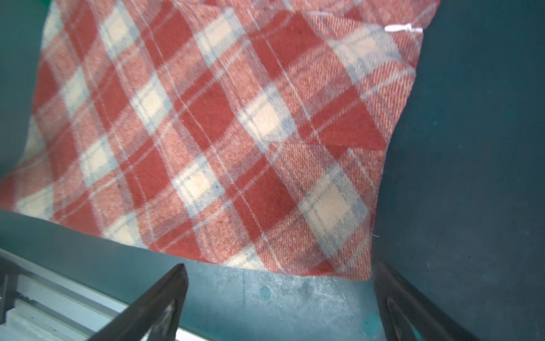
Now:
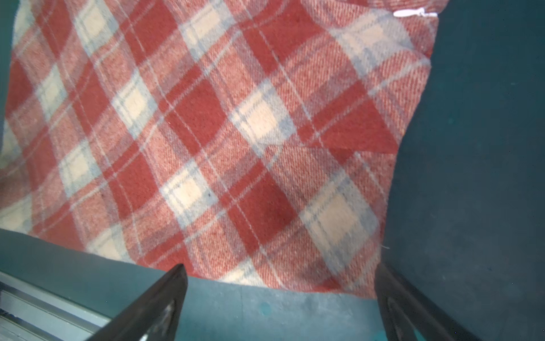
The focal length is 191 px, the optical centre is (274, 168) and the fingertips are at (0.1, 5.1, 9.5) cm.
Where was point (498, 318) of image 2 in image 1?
[477, 302]
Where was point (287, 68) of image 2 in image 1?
[290, 74]
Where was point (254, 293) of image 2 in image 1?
[256, 277]
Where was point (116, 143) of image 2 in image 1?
[133, 139]
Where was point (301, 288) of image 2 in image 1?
[299, 271]
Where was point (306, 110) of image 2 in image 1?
[306, 111]
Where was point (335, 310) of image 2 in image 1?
[330, 294]
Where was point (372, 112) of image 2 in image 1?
[363, 113]
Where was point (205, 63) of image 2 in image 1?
[217, 68]
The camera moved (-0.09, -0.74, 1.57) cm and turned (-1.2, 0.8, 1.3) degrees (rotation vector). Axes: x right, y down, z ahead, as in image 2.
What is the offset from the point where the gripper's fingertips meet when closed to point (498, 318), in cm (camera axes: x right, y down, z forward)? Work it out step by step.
In image 1: (477, 302)
Lens distortion: small
Without the rotation = (477, 302) rotated by (1.2, -0.8, -1.3) degrees = (471, 290)
Shift in y = 290 - 318 = -28 px
Pixels from centre = 290 - 168 = 122 px
Depth = (focal length * move down - pixels from centre * move ahead) / shift = (191 * (-0.74) - 122 * 1.57) / (-28) = (-141.34 - 191.54) / (-28) = -332.88 / (-28) = 11.9 cm
Right of the camera ≈ 14.0 cm
Down from the camera ≈ 8.8 cm
From the fingertips = (right, down, depth) - fingertips = (14.0, 8.8, 11.9) - (0.1, 5.1, 9.5) = (13.9, 3.7, 2.4) cm
If I closed now, would that point be between the fingertips? no
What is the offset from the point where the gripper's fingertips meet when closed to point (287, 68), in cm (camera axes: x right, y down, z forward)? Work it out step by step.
In image 1: (290, 74)
Lens distortion: small
Without the rotation = (290, 74) rotated by (1.2, -0.8, -1.3) degrees = (285, 69)
Shift in x = 285 - 287 = -2 px, too small to triangulate
Estimated depth ≈ 13.3 cm
Right of the camera ≈ 0.9 cm
Down from the camera ≈ -6.4 cm
From the fingertips = (right, down, depth) - fingertips = (0.9, -6.4, 13.3) - (0.1, 5.1, 9.5) = (0.8, -11.5, 3.8) cm
If I closed now, would that point be between the fingertips? no
